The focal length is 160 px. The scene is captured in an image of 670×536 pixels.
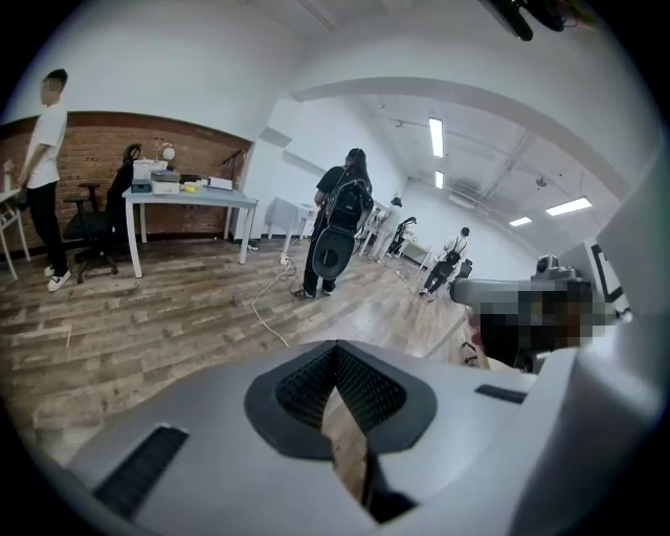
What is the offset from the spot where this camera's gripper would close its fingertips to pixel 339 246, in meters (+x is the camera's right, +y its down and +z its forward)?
(0.029, -0.205, 1.273)

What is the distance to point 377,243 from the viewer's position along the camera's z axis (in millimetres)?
3838

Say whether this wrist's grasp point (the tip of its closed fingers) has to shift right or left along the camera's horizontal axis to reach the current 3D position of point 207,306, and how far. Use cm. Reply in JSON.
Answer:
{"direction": "left", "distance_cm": 103.0}

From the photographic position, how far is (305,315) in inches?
56.53

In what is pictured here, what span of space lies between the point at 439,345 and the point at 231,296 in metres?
2.071

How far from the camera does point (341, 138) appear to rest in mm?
2439

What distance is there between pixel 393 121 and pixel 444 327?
419.6 centimetres

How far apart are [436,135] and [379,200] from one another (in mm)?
2835

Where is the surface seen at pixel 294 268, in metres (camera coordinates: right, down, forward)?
(-0.559, 0.068, 2.116)

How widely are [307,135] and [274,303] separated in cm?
238.5

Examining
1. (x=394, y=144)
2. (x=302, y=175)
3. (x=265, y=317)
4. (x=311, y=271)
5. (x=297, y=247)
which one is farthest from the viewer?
(x=394, y=144)

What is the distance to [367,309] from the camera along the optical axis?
1.942 m

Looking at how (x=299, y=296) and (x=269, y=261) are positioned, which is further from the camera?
(x=269, y=261)

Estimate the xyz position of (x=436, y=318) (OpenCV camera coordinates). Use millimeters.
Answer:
(1770, 975, 2418)

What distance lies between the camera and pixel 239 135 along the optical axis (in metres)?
1.343

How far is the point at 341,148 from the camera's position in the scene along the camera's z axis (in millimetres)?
2571

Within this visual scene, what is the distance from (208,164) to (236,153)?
353mm

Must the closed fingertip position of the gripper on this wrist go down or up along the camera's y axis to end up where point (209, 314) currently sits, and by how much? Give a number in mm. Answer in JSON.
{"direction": "down", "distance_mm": 338}

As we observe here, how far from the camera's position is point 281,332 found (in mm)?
1160

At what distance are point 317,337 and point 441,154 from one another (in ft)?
12.396

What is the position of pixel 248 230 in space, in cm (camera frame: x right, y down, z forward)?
(-94.0, -35.5, 156.2)

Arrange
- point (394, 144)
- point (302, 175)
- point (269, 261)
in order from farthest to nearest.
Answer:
1. point (394, 144)
2. point (302, 175)
3. point (269, 261)

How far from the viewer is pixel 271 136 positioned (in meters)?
1.534

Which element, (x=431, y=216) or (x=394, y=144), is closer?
(x=394, y=144)

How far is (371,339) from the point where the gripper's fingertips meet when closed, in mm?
1571

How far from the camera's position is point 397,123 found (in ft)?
8.468

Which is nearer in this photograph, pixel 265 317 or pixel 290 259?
pixel 265 317
